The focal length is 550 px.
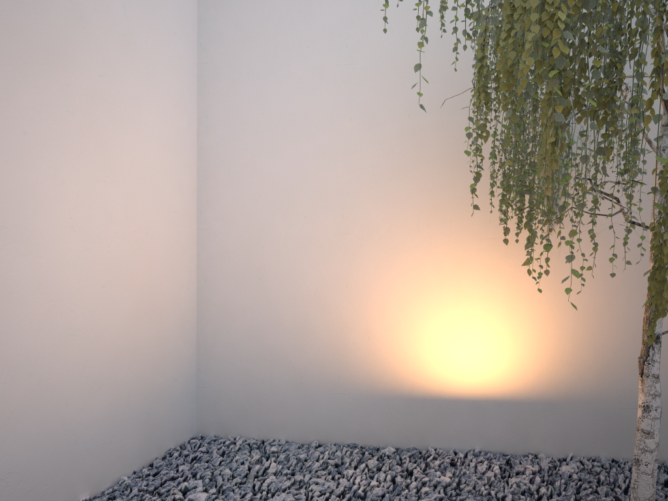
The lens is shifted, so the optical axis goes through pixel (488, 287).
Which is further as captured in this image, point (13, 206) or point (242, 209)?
point (242, 209)

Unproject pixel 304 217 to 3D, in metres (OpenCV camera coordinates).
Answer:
(-0.99, -0.38, 2.94)

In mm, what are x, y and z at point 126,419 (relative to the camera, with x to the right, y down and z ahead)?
(-1659, 608, 2535)

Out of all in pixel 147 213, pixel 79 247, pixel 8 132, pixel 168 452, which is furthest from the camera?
pixel 168 452

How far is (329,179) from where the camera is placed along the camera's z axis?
2.92 m

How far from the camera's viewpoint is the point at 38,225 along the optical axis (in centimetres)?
202

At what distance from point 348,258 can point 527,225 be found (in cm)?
105

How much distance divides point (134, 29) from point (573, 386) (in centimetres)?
270

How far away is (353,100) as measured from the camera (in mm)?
2871

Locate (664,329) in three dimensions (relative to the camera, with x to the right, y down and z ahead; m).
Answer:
(0.92, 0.22, 2.86)

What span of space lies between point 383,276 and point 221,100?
1283mm

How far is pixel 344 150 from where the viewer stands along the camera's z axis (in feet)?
9.50

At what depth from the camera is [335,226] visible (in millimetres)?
2933

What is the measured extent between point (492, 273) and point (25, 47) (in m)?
2.08

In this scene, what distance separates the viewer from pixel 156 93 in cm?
262

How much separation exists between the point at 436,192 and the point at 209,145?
1257 mm

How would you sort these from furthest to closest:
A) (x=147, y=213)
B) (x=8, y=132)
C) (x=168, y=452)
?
1. (x=168, y=452)
2. (x=147, y=213)
3. (x=8, y=132)

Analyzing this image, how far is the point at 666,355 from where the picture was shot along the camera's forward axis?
2869mm

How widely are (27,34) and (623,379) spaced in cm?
290

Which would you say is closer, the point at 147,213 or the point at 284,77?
the point at 147,213

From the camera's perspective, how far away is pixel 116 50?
7.71 feet

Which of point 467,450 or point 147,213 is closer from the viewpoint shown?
point 147,213

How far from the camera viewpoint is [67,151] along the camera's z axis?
2.13 m
